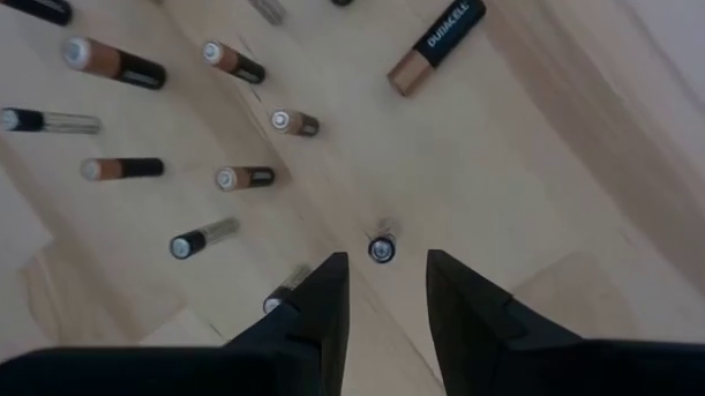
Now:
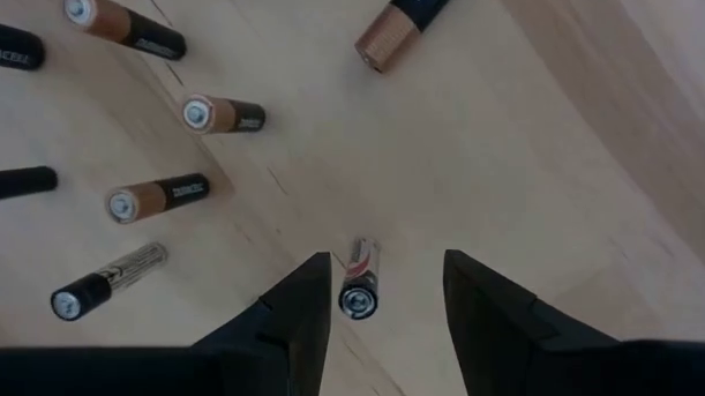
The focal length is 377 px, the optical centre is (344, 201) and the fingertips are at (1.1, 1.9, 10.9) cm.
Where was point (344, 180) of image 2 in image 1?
[373, 174]
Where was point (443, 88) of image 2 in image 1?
[450, 109]
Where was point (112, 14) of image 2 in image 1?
[228, 54]
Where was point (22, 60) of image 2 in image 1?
[153, 82]
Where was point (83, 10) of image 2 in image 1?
[214, 53]
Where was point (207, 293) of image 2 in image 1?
[266, 257]
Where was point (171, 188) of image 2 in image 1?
[253, 172]
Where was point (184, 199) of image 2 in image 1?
[259, 182]
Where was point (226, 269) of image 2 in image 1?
[282, 239]
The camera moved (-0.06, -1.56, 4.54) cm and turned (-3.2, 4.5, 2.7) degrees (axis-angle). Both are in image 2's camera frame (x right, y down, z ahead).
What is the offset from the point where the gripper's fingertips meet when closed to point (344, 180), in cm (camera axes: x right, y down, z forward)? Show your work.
In image 1: (373, 174)
Lens distortion: small
Without the rotation = (373, 174) rotated by (3.2, -4.5, -2.7) degrees = (342, 152)
Disparity in y = 152 - 180 = -28 px
Pixels from centre = 152 - 201 = -49 px
Depth = (focal length × move down - pixels from centre × move ahead) / disparity = (377 × (-1.56) - (-49) × 4.54) / (-28) = (-588.12 - (-222.46)) / (-28) = -365.66 / (-28) = 13.1 cm
Right of the camera = (x - centre x) × depth / focal length = (344 - 344) × 13.1 / 377 = 0.0 cm
Down from the camera = (y - centre y) × depth / focal length = (180 - 201) × 13.1 / 377 = -0.7 cm
From the fingertips = (right, down, depth) - fingertips = (0.0, -0.7, 13.1) - (1.1, 1.9, 10.9) = (-1.1, -2.6, 2.2) cm
Between the fingers? no
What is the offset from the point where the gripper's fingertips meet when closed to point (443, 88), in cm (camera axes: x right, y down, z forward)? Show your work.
In image 1: (450, 109)
Lens distortion: small
Without the rotation = (450, 109) rotated by (3.2, -4.5, -2.7) degrees = (415, 84)
Disparity in x = 415 - 443 = -28 px
Pixels from centre = 415 - 344 = 71 px
Depth = (focal length × move right - pixels from centre × move ahead) / disparity = (377 × (-0.06) - 71 × 4.54) / (-28) = (-22.62 - 322.34) / (-28) = -344.96 / (-28) = 12.3 cm
Right of the camera = (x - centre x) × depth / focal length = (443 - 344) × 12.3 / 377 = 3.2 cm
Down from the camera = (y - centre y) × depth / focal length = (88 - 201) × 12.3 / 377 = -3.7 cm
From the fingertips = (right, down, depth) - fingertips = (3.2, -3.7, 12.3) - (1.1, 1.9, 10.9) = (2.1, -5.6, 1.4) cm
Between the fingers? no
